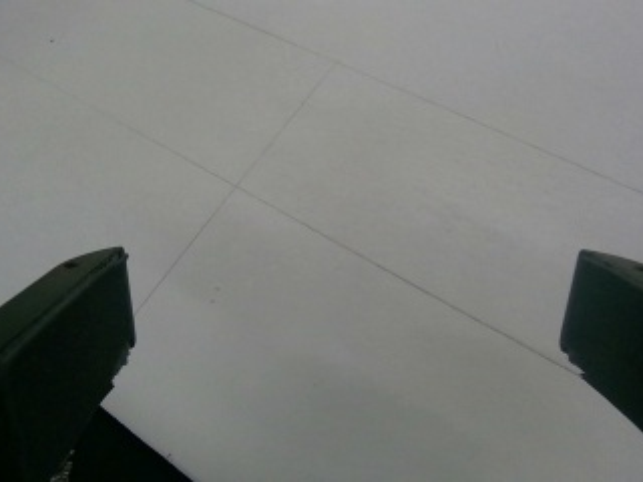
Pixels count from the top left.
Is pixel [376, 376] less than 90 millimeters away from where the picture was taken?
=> No.
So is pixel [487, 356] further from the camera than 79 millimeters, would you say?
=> Yes.
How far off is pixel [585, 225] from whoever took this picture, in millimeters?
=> 197
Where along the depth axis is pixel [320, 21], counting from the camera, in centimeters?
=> 25.2
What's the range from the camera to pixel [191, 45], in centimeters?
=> 24.7
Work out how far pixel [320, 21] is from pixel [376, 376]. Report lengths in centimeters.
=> 19.9
